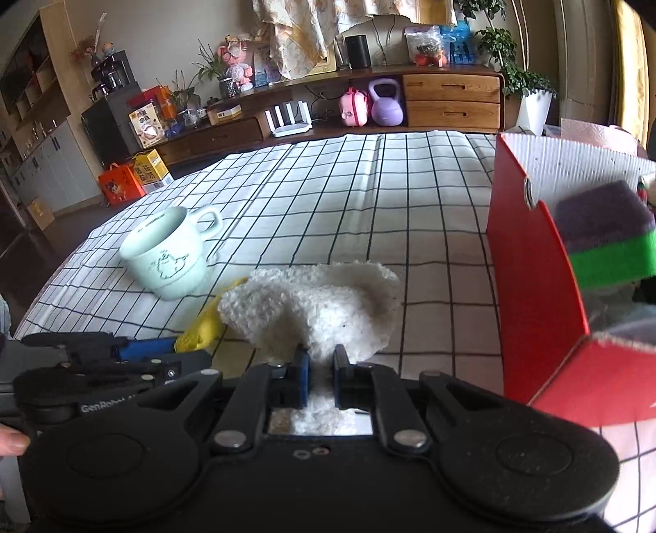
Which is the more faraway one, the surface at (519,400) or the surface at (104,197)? the surface at (104,197)
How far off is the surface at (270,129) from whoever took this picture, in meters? 1.68 m
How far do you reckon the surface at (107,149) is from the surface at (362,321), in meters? 2.76 m
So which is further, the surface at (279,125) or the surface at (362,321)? the surface at (279,125)
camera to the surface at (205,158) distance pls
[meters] 1.96 m
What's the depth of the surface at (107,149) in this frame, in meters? 1.91 m
